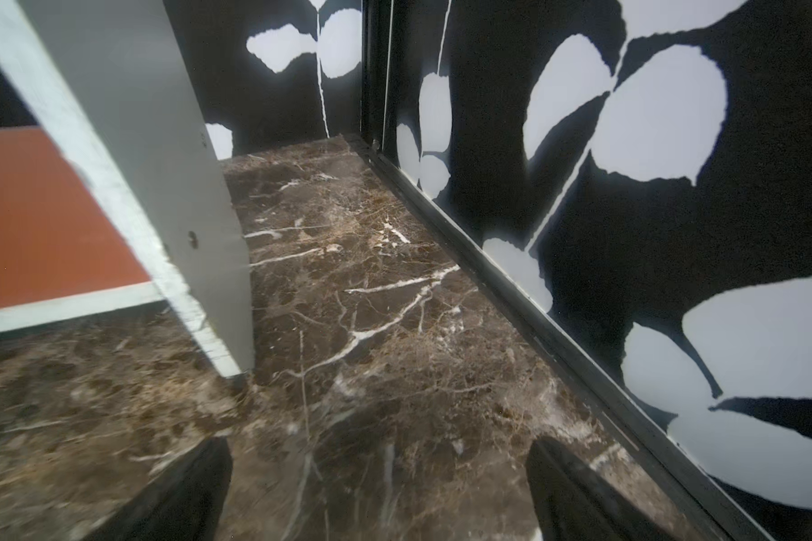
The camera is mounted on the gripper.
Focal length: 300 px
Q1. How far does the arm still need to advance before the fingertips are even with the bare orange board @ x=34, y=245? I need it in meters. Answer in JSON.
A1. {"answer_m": 0.060}

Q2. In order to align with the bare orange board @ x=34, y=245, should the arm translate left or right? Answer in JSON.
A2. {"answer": "left"}

